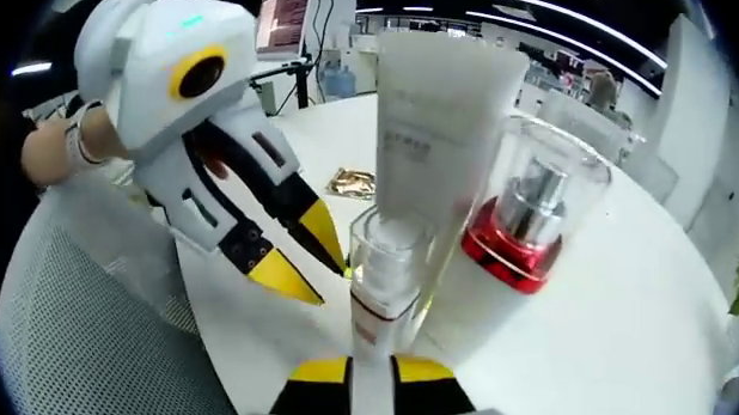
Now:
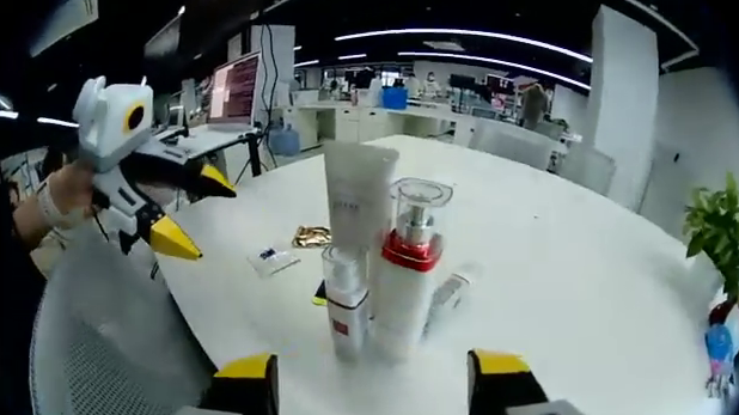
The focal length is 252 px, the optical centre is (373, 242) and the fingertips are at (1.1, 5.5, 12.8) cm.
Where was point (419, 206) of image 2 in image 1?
[554, 172]
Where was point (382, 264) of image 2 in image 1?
[454, 255]
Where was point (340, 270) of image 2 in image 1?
[382, 259]
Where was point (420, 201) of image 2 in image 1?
[559, 163]
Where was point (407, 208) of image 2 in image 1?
[531, 168]
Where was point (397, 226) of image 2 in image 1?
[501, 196]
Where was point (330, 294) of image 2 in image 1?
[359, 293]
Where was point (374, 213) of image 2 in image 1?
[460, 162]
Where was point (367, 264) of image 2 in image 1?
[429, 252]
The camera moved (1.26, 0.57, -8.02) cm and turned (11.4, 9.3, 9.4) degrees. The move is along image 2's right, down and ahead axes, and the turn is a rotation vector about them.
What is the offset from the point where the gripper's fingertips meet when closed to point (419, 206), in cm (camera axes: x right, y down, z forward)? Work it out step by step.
Match in image 1: (554, 172)
Lens distortion: too large to triangulate
Estimated depth: about 15.1 cm
Right of the camera = (x - centre x) * depth / focal length = (419 - 373) * 15.1 / 252 = 2.8 cm
Down from the camera = (y - centre y) * depth / focal length = (206 - 242) * 15.1 / 252 = -2.2 cm
From the fingertips = (right, down, depth) - fingertips = (2.8, -2.2, 15.1) - (1.1, 5.5, 12.8) = (1.7, -7.7, 2.3) cm
Between the fingers? no
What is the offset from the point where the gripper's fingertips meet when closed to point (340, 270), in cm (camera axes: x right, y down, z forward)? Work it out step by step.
Match in image 1: (382, 259)
Lens distortion: small
With the camera's turn undone = (382, 259) rotated by (-11.4, -9.3, -9.4) degrees = (348, 313)
Disparity in y = 313 - 270 = 43 px
Pixels from centre = 313 - 242 = 71 px
Depth = (focal length * move down - pixels from centre * move ahead) / disparity = (252 * 0.57 - 71 * (-8.02)) / 43 = (143.64 - (-569.42)) / 43 = 713.06 / 43 = 16.6 cm
Right of the camera = (x - centre x) * depth / focal length = (340 - 373) * 16.6 / 252 = -2.2 cm
Down from the camera = (y - centre y) * depth / focal length = (270 - 242) * 16.6 / 252 = 1.8 cm
From the fingertips = (right, down, depth) - fingertips = (-2.2, 1.8, 16.6) - (1.1, 5.5, 12.8) = (-3.3, -3.7, 3.8) cm
Between the fingers? no
